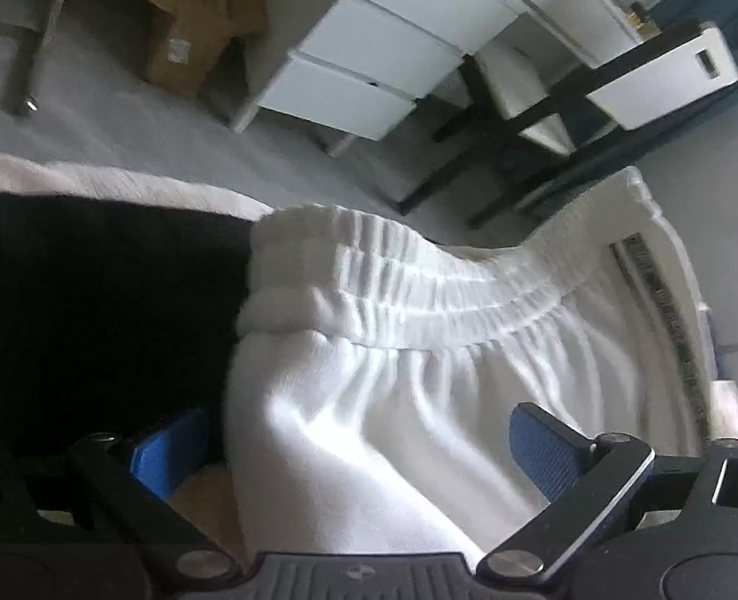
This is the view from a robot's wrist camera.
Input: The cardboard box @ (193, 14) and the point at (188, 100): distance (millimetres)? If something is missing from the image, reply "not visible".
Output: around 246 millimetres
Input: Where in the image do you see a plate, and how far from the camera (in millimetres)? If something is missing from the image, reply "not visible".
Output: not visible
